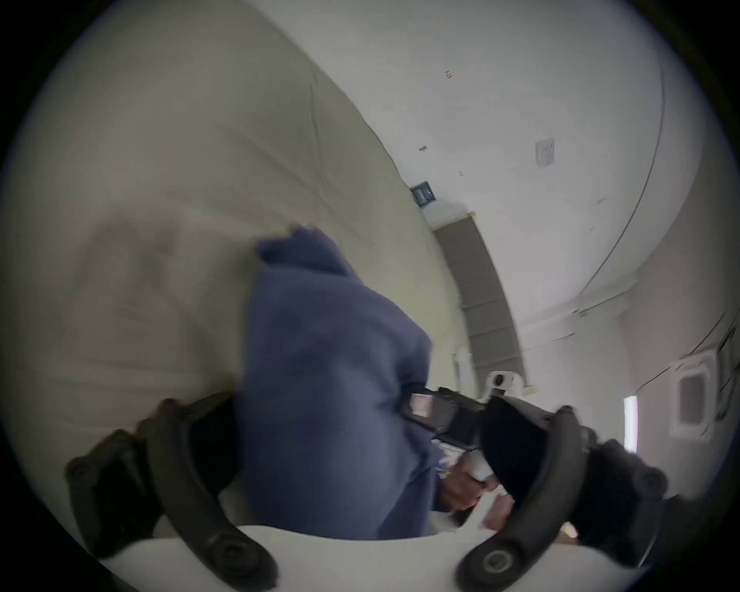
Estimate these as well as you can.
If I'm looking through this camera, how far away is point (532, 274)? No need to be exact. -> 74 in, roughly.
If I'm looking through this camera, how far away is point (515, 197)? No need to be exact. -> 51 in, roughly.
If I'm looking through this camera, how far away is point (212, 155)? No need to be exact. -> 4 in, roughly.
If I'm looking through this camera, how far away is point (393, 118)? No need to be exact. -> 32 in, roughly.
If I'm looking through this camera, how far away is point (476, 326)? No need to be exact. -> 43 in, roughly.
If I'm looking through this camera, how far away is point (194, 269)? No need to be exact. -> 4 in, roughly.
